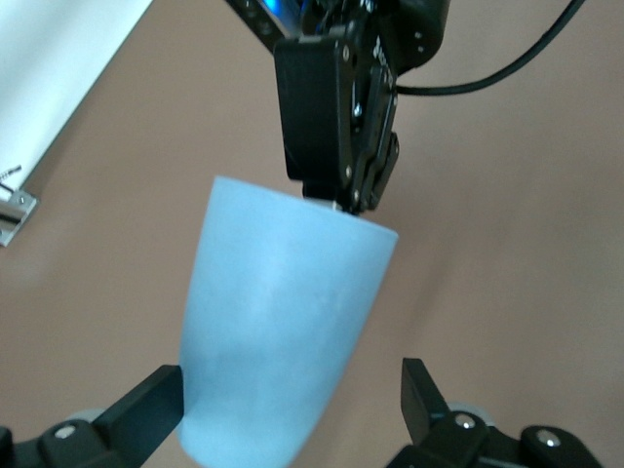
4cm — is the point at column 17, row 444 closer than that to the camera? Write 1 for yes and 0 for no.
0
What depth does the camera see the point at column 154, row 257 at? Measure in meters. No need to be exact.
roughly 0.54m
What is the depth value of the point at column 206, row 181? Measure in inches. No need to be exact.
roughly 22in
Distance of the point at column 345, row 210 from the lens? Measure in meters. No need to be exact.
roughly 0.23m
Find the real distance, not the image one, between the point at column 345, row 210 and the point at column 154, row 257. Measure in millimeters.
roughly 408mm
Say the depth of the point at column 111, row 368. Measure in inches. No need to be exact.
roughly 20in
